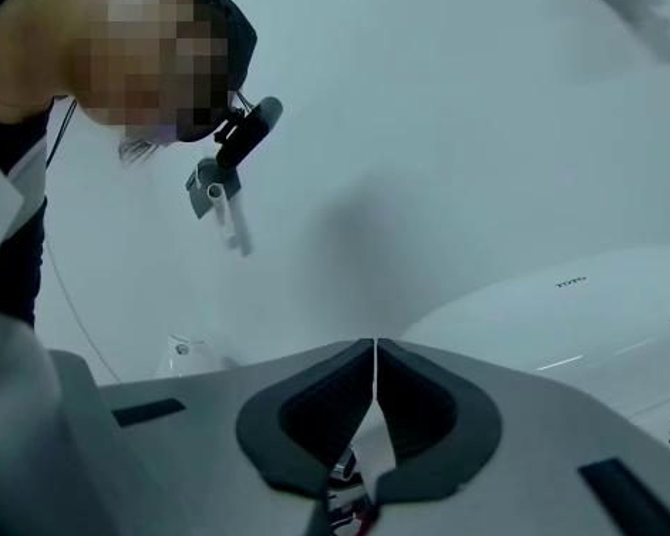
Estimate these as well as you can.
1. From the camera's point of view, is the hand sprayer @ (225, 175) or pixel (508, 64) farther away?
It would be the hand sprayer @ (225, 175).
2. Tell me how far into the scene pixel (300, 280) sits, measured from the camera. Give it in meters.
The depth is 0.576 m.
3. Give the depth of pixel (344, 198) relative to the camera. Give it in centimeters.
Estimated at 42.0 cm.
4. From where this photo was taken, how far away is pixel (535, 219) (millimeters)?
Its depth is about 234 mm.
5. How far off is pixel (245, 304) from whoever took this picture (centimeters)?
Looks like 80.9 cm.
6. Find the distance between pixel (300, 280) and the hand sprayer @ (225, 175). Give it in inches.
15.5 in or so.
